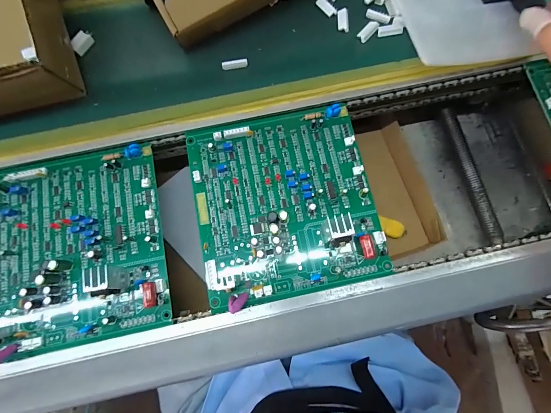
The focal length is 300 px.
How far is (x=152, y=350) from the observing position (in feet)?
0.853

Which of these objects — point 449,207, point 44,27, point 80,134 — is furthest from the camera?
point 449,207

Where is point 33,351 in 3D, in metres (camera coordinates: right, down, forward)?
(-0.220, 0.132, 0.268)

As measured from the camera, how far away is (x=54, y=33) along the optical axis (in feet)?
0.937

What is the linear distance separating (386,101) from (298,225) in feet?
0.580

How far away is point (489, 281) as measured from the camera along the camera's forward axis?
0.867 ft

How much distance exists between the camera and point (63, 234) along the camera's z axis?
11.58 inches

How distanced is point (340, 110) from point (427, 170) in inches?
7.03

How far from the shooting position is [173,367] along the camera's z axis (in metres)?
0.257

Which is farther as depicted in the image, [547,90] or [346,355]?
[346,355]

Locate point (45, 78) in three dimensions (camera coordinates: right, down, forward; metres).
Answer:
(-0.209, -0.117, 0.268)

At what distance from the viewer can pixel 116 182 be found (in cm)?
30.7

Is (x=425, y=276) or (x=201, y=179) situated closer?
(x=425, y=276)

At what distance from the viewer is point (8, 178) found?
0.998 feet

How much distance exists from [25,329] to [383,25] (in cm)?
48.3

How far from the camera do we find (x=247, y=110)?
320mm

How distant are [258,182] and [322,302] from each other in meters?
0.133

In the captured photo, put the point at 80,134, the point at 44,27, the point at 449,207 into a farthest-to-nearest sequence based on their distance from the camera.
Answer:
the point at 449,207, the point at 80,134, the point at 44,27

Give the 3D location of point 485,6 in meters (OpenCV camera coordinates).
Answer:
(0.241, -0.229, 0.338)

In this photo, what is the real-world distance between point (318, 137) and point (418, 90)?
0.426 ft

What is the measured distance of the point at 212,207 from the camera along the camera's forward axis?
11.80 inches

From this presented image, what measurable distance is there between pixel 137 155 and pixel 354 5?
0.301 meters

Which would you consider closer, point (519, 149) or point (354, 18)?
point (354, 18)
